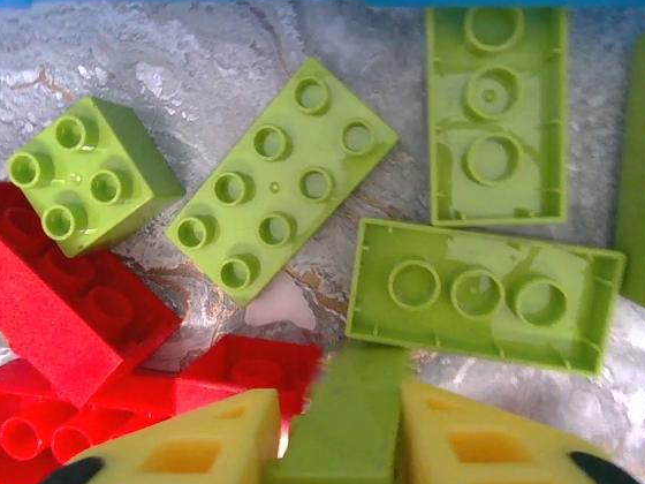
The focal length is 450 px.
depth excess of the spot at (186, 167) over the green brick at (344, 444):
6.0 centimetres
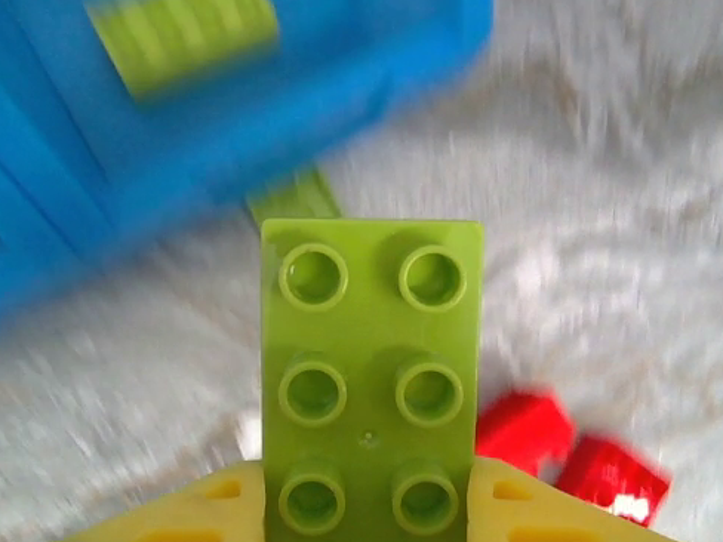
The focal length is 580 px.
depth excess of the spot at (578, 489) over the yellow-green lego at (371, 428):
13.9 centimetres
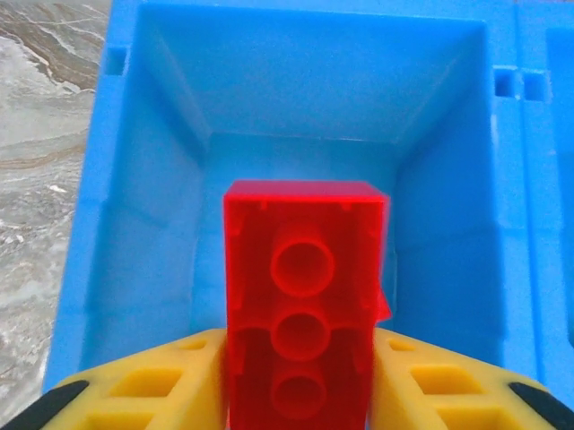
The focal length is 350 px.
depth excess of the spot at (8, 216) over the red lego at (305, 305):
15.6 centimetres
